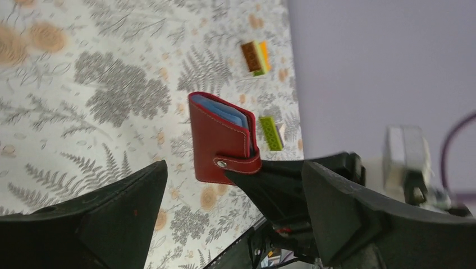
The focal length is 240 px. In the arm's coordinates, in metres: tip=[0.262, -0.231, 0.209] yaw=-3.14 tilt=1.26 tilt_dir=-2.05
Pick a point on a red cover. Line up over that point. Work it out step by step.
Red cover: pixel (222, 139)
Where the gripper would land: (84, 167)
Error right in the picture ≈ 0.058 m
Error up in the picture ≈ 0.027 m
Picture right, in the arm's axes = (cos(yaw), sin(yaw)) = (cos(-3.14), sin(-3.14)) = (-1.000, -0.002)
Picture up, in the arm's axes = (-sin(yaw), cos(yaw)) = (0.002, -1.000)
Move = error right × picture right + error up × picture up = 0.058 × (-1.000, -0.002) + 0.027 × (0.002, -1.000) = (-0.058, -0.027) m
New position = tip + move = (0.262, -0.231) + (-0.058, -0.027) = (0.204, -0.258) m
Distance to move = √((-0.058)² + (-0.027)²) = 0.064 m
Lined up already (within 0.02 m)? 0.064 ≥ 0.02, so no
